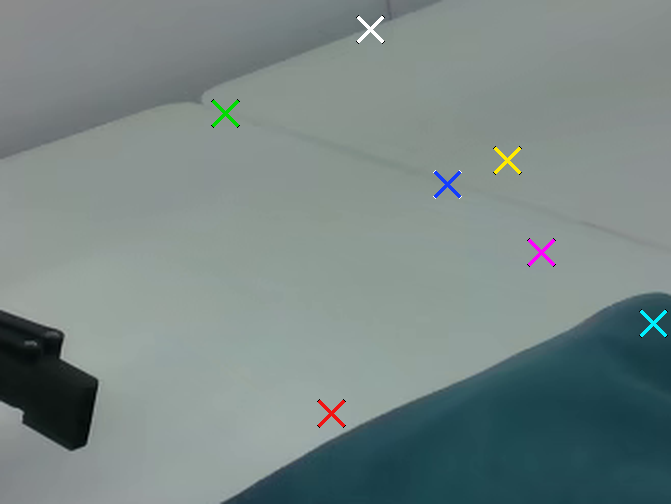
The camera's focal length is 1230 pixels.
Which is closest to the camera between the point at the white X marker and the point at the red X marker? The point at the red X marker.
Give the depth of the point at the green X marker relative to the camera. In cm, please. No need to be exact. 89cm.
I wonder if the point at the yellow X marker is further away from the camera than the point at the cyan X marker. Yes.
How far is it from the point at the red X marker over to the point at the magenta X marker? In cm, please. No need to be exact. 16cm.
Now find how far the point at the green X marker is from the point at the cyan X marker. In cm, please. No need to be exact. 53cm.
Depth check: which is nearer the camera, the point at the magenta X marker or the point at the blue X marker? The point at the magenta X marker.
